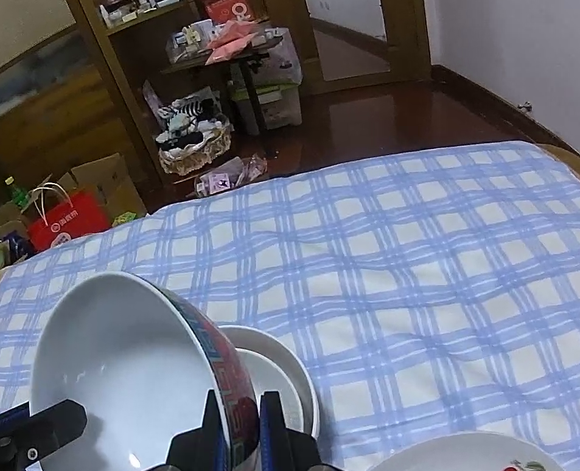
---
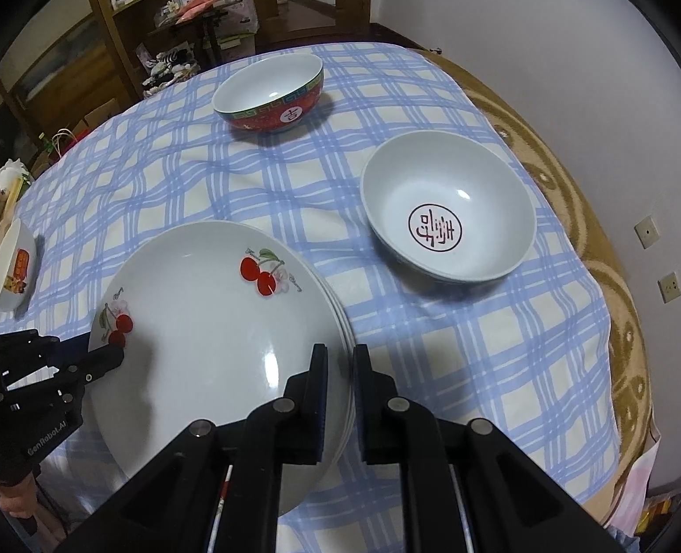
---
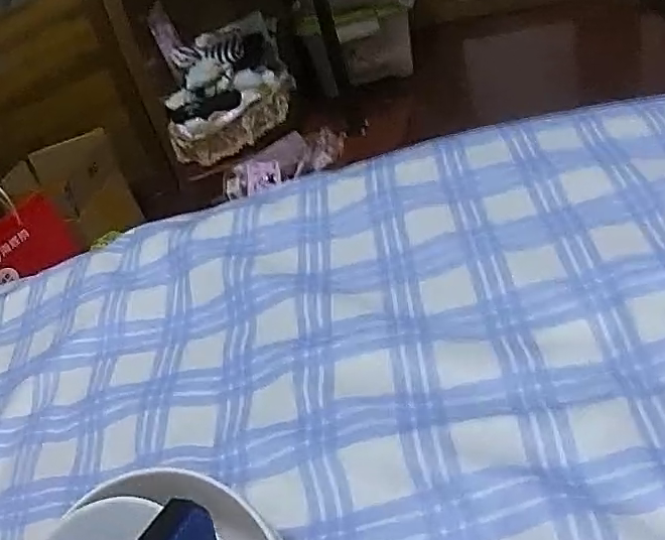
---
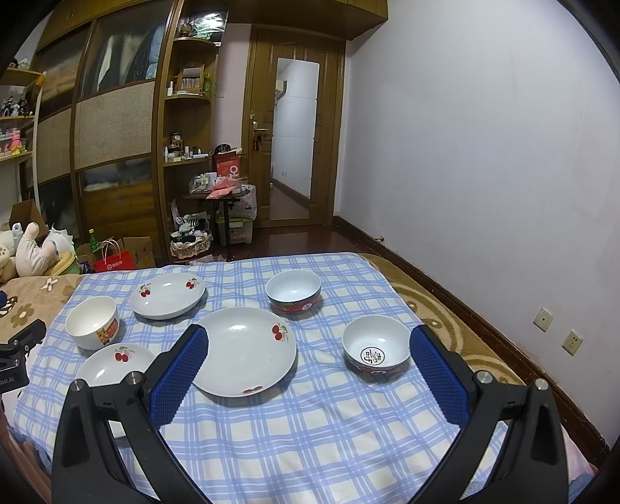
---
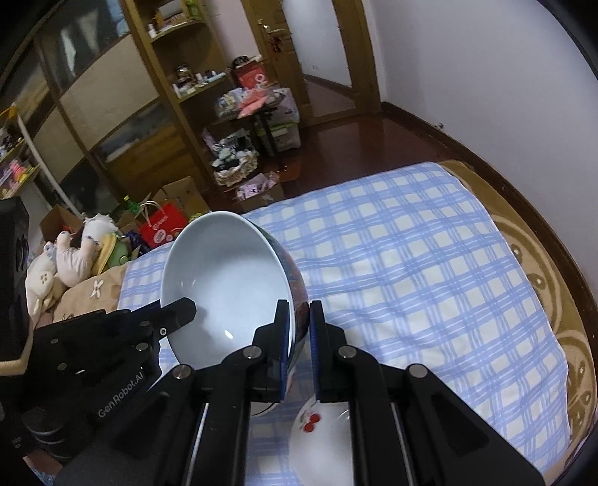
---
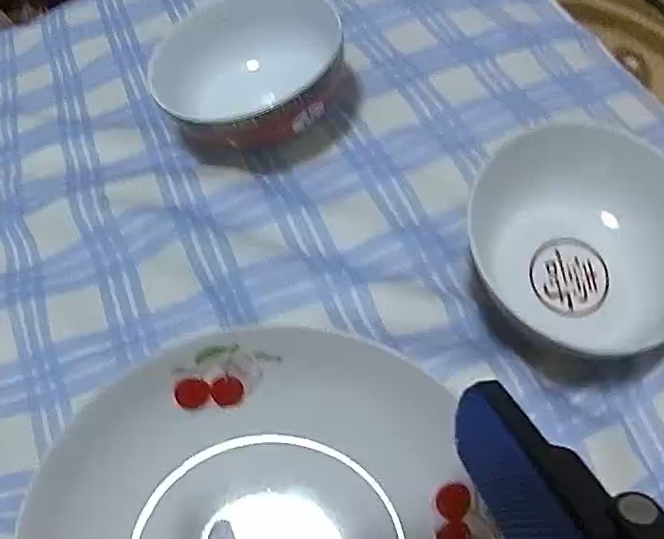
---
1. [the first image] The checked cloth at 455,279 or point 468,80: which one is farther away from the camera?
point 468,80
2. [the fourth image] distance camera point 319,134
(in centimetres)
about 203.2 centimetres
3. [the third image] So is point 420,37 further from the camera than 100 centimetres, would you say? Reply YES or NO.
YES
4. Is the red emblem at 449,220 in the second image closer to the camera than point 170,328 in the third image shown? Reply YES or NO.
YES
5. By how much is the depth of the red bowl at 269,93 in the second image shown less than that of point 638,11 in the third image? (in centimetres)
153.8 centimetres
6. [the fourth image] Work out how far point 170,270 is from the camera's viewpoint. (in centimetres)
about 57.8 centimetres
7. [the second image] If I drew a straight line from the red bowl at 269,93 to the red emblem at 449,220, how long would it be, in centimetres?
about 22.4 centimetres
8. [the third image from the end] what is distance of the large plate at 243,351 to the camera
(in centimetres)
about 36.6 centimetres
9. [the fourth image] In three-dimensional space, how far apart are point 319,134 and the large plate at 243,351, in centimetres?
about 212.2 centimetres
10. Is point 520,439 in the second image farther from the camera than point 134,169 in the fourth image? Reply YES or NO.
NO
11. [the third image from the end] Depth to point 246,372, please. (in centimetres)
about 32.8 centimetres
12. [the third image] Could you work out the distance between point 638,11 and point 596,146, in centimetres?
about 178.7 centimetres
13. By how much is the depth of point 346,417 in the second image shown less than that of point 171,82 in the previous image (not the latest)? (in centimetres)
78.6 centimetres
